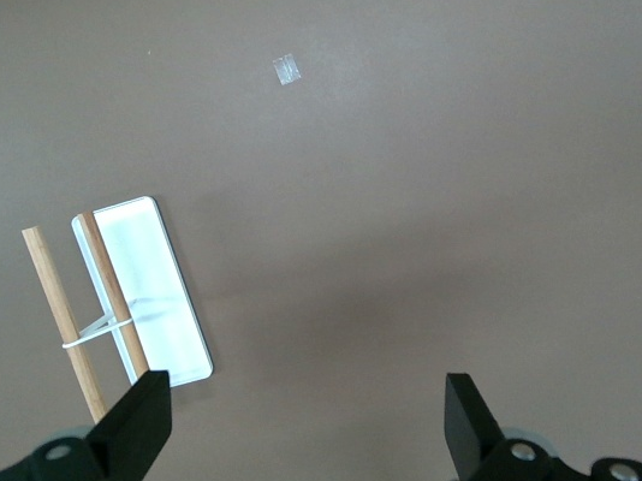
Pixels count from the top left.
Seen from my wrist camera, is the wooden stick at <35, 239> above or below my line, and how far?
1.4 centimeters up

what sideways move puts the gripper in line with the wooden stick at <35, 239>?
24.7 centimeters to the left

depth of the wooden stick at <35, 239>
39.1 centimeters

